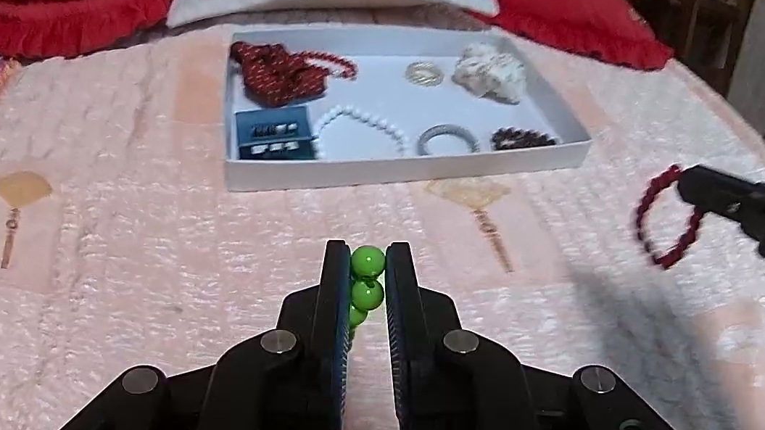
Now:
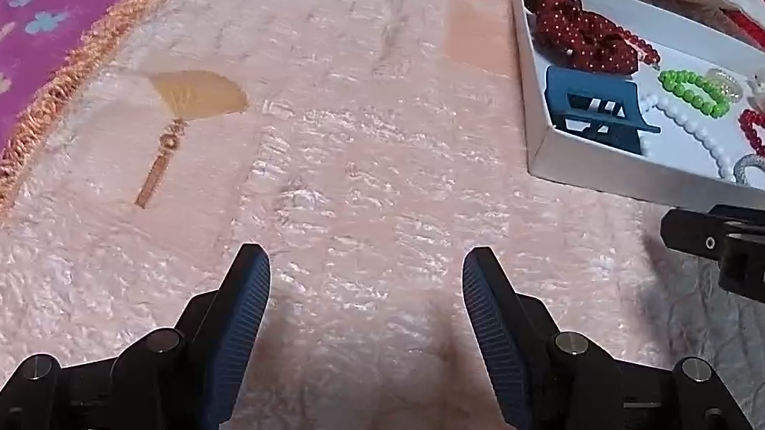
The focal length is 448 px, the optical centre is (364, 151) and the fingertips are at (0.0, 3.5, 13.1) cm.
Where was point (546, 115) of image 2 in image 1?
[233, 150]
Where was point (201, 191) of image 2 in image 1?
[36, 250]
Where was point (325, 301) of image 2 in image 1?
[107, 293]
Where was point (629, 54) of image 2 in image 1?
[315, 80]
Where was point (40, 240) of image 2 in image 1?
out of view
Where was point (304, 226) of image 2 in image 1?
[91, 255]
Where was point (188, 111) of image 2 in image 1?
[19, 201]
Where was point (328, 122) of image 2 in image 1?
[99, 189]
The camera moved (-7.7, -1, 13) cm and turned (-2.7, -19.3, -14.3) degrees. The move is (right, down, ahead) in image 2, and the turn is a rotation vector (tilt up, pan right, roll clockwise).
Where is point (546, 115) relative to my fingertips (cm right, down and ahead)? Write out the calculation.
Same point in image 1: (233, 150)
Lens distortion: too large to triangulate
Estimated depth ~ 20.4 cm
Right of the camera ~ 8.8 cm
Down from the camera ~ -1.7 cm
From the fingertips = (right, down, depth) - fingertips = (8.8, -1.7, 20.4) - (0.0, 3.5, 13.1) = (8.8, -5.2, 7.3) cm
Between the fingers? no
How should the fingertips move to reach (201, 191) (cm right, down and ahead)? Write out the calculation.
Same point in image 1: (36, 250)
Lens distortion: large, but it mostly cancels out here
Without the rotation = (36, 250) rotated by (2.7, 19.3, 14.3) degrees = (219, 161)
Disparity in y = 161 - 191 = -30 px
Pixels from centre = 161 - 151 = 10 px
Depth = (focal length * move down - pixels from centre * move ahead) / disparity = (448 * (-1) - 10 * 13) / (-30) = (-448 - 130) / (-30) = -578 / (-30) = 19.3 cm
Right of the camera ~ -7.4 cm
Down from the camera ~ 1.8 cm
From the fingertips = (right, down, depth) - fingertips = (-7.4, 1.8, 19.3) - (0.0, 3.5, 13.1) = (-7.4, -1.7, 6.2) cm
Between the fingers? no
